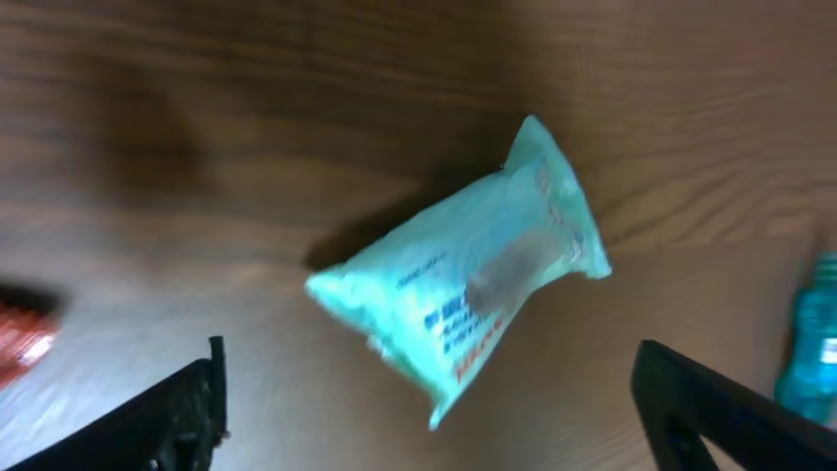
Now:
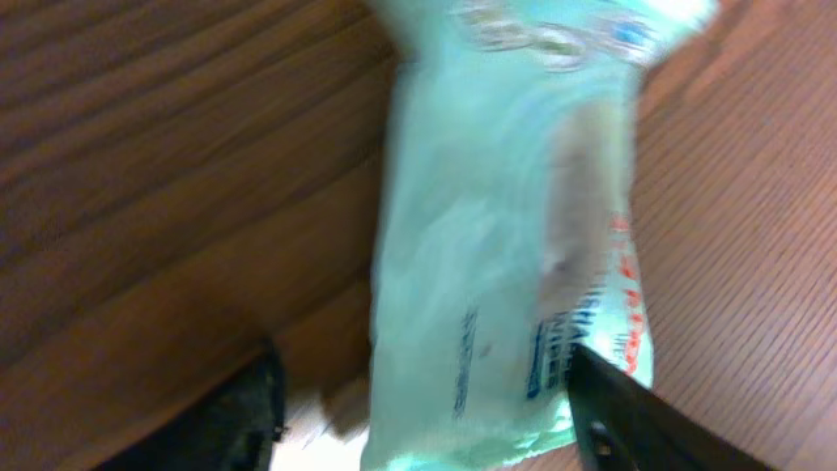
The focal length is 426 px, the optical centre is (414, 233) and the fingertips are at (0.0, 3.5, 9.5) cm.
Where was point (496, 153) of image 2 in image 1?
[504, 217]
